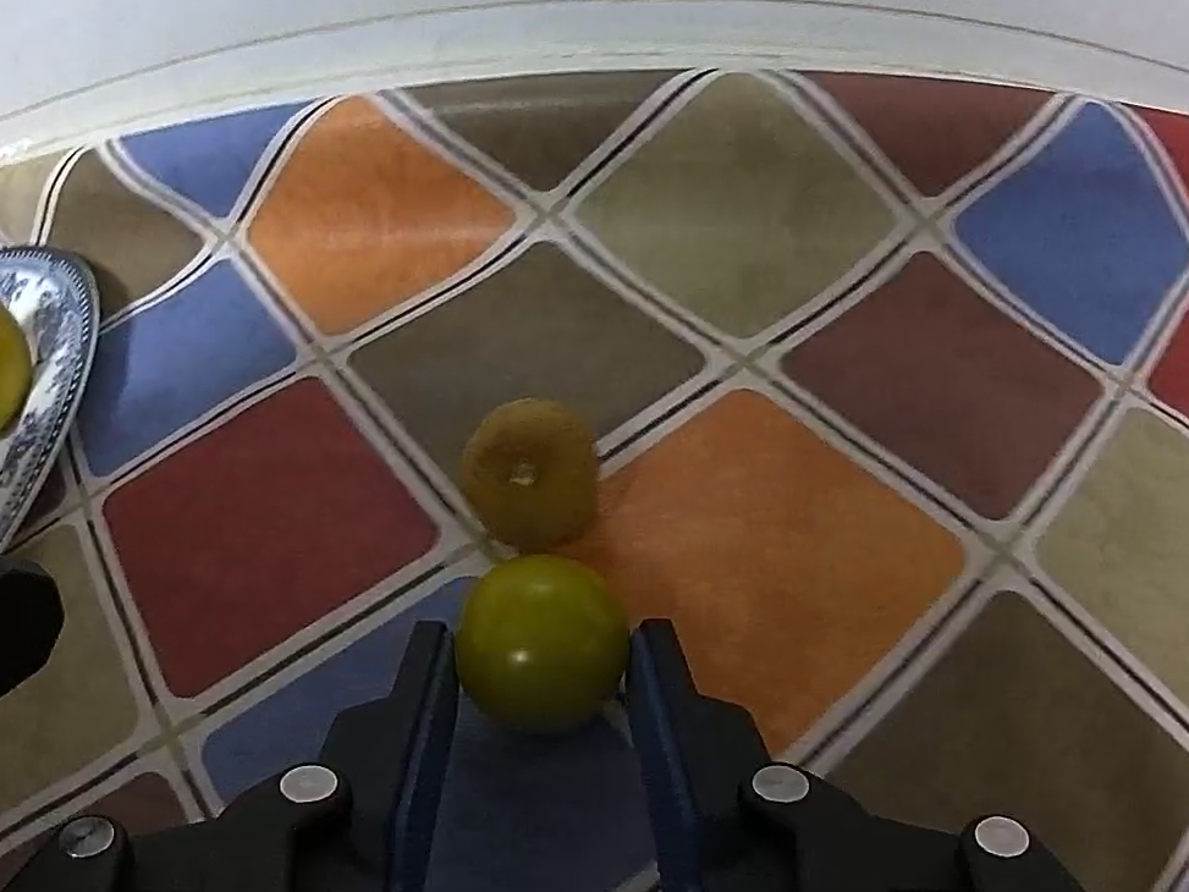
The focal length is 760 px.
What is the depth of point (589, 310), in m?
0.196
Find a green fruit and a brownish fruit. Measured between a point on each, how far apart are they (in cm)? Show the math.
Green fruit: at (543, 656), depth ≈ 10.8 cm
Brownish fruit: at (530, 473), depth ≈ 13.7 cm
Gap in the image plane ≈ 2.6 cm
Depth gap = 13.7 - 10.8 = 2.9 cm
Total distance = √(gap in the image plane² + depth gap²) = √(2.6² + 2.9²) = 3.9 cm
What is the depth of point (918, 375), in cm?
16.8
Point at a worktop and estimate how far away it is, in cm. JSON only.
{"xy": [895, 540], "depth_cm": 14.1}
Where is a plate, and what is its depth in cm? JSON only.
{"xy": [73, 345], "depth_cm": 19.9}
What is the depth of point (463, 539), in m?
0.155
